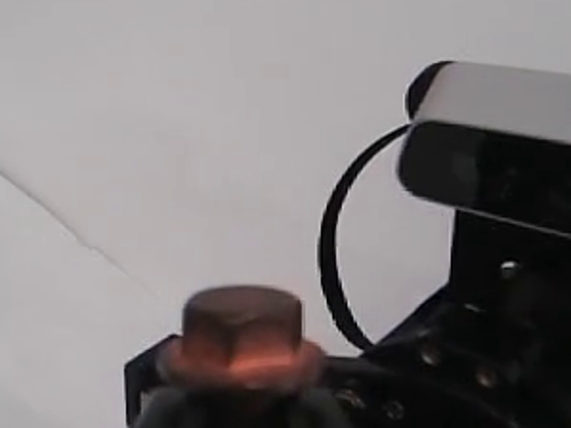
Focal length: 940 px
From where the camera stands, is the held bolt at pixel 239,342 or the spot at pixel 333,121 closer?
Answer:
held bolt at pixel 239,342
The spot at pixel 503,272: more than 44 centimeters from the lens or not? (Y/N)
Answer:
N.
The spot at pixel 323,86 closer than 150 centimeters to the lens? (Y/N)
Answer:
Y.
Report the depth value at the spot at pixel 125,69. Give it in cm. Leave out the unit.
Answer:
65.6
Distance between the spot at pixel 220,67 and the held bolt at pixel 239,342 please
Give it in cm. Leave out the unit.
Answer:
55.0
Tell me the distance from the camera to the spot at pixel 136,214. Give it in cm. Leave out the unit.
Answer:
69.7
